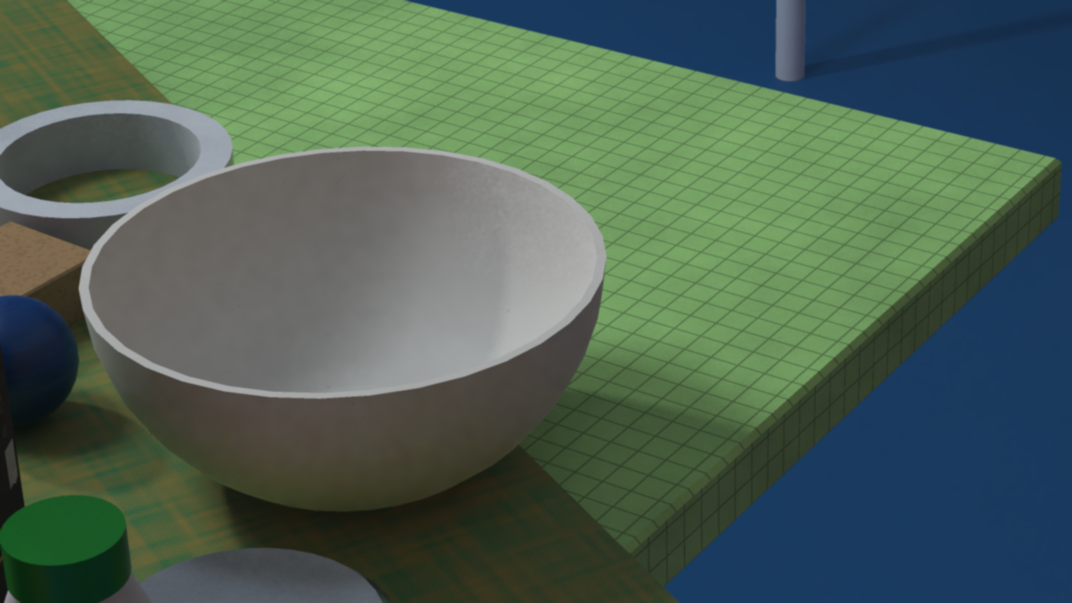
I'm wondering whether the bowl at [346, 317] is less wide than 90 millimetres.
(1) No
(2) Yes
(1) No
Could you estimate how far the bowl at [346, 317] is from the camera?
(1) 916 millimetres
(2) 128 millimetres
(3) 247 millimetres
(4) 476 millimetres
(1) 916 millimetres
